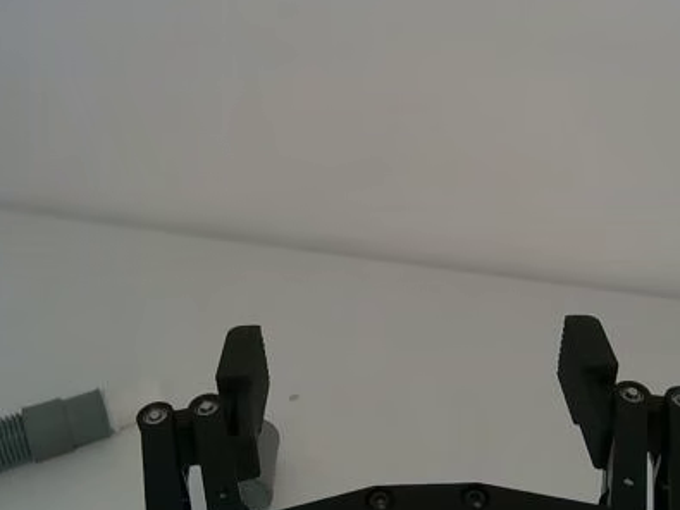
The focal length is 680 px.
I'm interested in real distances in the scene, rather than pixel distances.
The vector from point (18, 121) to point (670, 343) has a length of 475 mm.
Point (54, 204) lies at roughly 543 mm from the camera.
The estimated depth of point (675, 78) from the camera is 374 mm.
